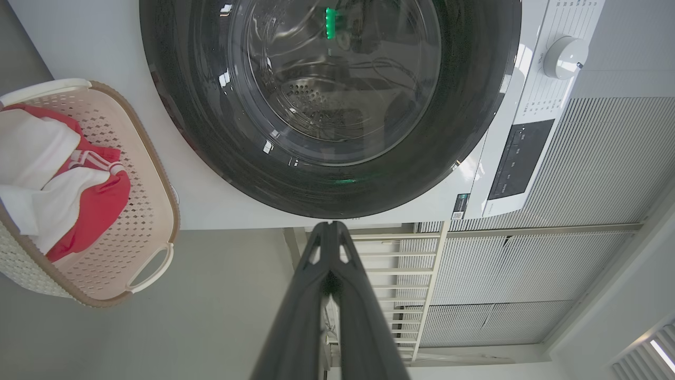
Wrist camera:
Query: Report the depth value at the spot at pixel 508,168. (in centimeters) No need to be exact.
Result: About 46 cm from the camera.
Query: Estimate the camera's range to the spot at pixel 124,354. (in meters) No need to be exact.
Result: Roughly 0.51 m.
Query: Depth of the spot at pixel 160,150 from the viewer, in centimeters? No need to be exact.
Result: It's roughly 45 cm from the lens.
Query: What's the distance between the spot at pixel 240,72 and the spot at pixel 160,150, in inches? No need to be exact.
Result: That's roughly 8 in.
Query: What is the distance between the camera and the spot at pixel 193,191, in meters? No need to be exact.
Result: The camera is 0.50 m from the spot at pixel 193,191.
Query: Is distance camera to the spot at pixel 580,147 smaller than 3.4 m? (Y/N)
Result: Y
